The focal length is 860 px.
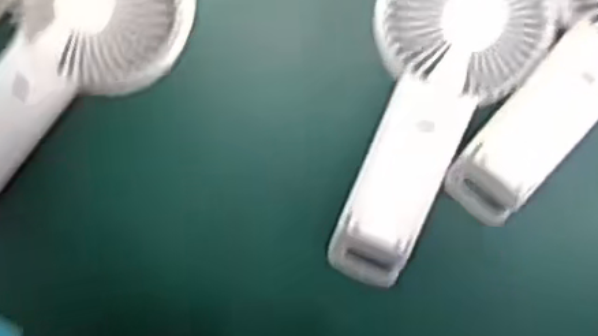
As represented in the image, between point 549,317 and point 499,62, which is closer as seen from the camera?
point 499,62

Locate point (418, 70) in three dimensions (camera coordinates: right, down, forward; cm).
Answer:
(5.9, -4.8, 42.0)

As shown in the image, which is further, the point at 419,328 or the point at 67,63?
the point at 419,328

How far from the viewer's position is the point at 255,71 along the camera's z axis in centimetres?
46.2

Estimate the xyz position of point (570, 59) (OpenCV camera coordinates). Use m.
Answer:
(0.132, -0.053, 0.415)

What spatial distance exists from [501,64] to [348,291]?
15.4 cm

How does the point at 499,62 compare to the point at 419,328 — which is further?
the point at 419,328

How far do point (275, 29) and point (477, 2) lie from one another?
0.113m

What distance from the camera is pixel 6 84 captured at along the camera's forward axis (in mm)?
429

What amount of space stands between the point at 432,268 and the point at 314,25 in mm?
151

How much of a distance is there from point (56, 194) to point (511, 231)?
247 millimetres

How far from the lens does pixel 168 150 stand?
17.80 inches

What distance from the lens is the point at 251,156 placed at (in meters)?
0.468

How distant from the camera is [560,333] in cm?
47.5

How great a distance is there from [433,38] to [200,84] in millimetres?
127

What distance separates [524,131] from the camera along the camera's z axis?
0.423 m

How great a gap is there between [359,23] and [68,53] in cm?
15.5

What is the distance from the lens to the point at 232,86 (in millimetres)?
460

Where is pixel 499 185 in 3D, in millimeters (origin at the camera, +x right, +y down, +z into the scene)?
(100, 8, 428)

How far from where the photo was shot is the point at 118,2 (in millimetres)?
419

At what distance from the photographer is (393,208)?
43.4 cm
